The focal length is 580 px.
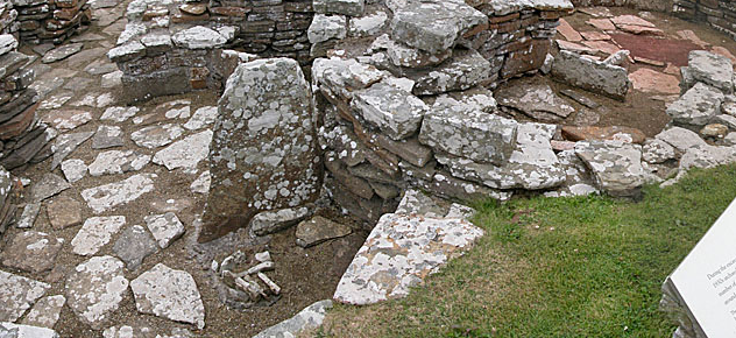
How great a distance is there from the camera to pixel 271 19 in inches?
352

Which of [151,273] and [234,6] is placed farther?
[234,6]

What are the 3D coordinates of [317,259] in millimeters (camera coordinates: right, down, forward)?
(-485, 870, 5684)

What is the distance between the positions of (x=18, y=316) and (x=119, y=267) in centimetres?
90

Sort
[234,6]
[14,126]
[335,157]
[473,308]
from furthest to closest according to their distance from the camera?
[234,6] → [14,126] → [335,157] → [473,308]

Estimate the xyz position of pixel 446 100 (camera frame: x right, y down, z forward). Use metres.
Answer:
(0.78, -0.68, 5.73)

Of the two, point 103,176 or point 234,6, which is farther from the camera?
point 234,6

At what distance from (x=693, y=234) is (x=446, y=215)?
2.02 metres

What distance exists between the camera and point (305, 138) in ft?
19.2

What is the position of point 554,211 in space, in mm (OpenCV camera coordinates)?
(1597, 363, 4905)

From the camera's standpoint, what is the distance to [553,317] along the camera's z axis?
394 centimetres

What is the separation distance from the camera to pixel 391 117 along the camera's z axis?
513 centimetres

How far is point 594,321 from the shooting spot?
387 cm

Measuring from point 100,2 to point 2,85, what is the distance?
5587 millimetres

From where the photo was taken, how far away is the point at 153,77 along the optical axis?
28.6ft

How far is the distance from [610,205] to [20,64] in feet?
22.8

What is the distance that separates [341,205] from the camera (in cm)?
615

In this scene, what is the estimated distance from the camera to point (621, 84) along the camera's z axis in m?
7.69

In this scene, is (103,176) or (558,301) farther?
(103,176)

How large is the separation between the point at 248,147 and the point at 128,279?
1687mm

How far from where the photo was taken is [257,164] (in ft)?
19.1

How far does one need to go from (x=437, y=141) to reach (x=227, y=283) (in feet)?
7.70

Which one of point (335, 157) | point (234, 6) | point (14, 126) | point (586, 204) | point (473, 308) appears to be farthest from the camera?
point (234, 6)
